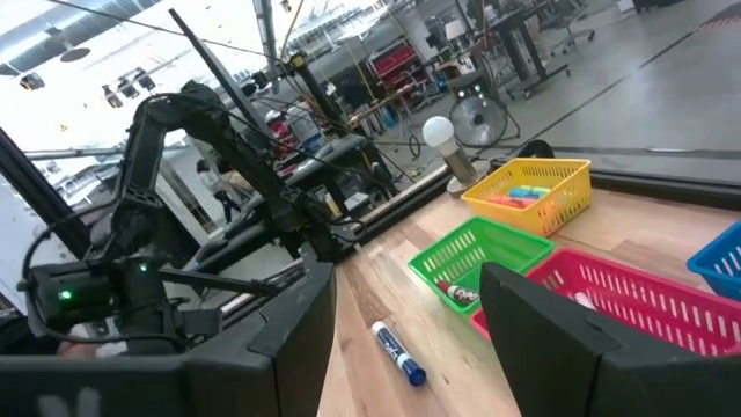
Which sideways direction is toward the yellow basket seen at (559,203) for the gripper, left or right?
right
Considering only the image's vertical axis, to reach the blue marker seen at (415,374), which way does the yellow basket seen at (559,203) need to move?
down
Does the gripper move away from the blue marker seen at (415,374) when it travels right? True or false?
false
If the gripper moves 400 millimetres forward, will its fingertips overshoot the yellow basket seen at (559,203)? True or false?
true
